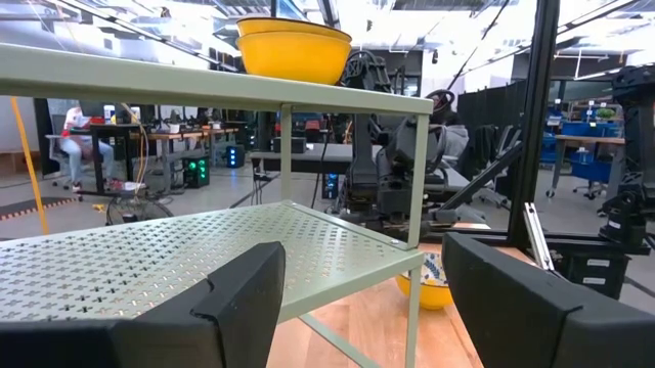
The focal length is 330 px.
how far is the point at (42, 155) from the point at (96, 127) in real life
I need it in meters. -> 0.96 m
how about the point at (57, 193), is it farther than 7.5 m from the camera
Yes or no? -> no
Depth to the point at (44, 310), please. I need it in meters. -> 0.19 m
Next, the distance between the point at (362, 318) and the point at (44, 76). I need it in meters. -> 0.41 m
